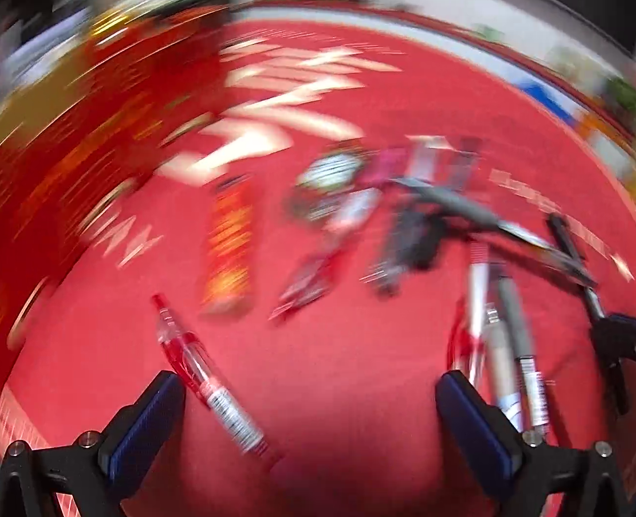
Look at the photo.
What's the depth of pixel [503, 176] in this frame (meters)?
~0.157 meters
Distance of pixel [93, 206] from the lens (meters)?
~0.126 meters
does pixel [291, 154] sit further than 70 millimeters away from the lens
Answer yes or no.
yes
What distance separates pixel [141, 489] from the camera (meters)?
~0.073 meters
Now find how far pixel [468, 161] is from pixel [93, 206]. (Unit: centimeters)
~21.4 centimeters
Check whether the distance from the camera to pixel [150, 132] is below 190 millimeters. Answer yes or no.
yes
